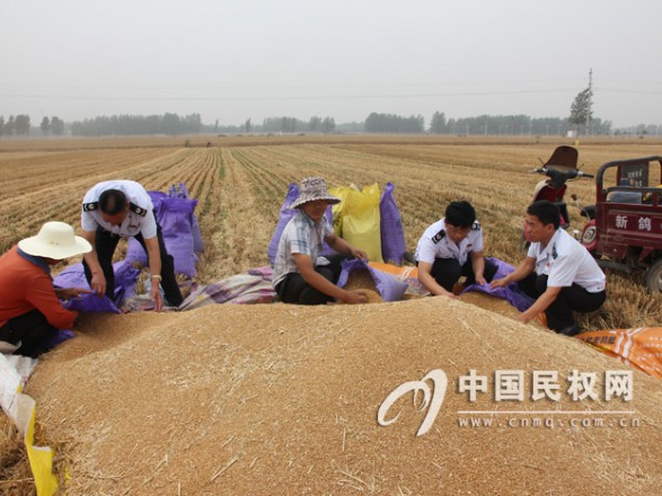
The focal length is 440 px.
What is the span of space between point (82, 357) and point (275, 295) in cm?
167

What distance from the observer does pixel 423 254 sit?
3.62m

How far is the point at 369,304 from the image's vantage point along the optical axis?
272 centimetres

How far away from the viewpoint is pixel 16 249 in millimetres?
2837

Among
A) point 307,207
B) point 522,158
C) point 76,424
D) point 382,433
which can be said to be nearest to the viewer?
point 382,433

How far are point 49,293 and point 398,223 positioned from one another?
334 cm

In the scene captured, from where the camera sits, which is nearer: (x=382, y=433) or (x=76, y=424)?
(x=382, y=433)

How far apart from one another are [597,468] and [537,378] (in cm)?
42

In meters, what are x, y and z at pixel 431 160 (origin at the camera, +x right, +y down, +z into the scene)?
(5.02, -4.38, 22.21)

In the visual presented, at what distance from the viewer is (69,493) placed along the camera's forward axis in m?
1.79

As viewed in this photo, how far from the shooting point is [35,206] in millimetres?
9813

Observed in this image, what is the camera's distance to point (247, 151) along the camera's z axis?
34.5 meters

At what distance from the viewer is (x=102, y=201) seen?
3.18 m

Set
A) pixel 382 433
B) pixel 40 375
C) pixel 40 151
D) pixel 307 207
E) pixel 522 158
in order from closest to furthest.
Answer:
pixel 382 433 → pixel 40 375 → pixel 307 207 → pixel 522 158 → pixel 40 151

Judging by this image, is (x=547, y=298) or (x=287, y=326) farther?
(x=547, y=298)

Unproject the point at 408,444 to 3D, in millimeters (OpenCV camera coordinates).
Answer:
(308, 780, 1757)

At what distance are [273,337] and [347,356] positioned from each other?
0.52m

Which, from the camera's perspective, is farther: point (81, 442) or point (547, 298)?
point (547, 298)

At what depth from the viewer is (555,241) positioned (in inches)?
131

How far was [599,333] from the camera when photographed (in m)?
3.26

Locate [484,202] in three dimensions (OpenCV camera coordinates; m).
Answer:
(3.27, -0.97, 9.48)

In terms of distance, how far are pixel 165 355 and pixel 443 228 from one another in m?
2.35

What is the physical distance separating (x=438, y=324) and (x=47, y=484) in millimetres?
1897
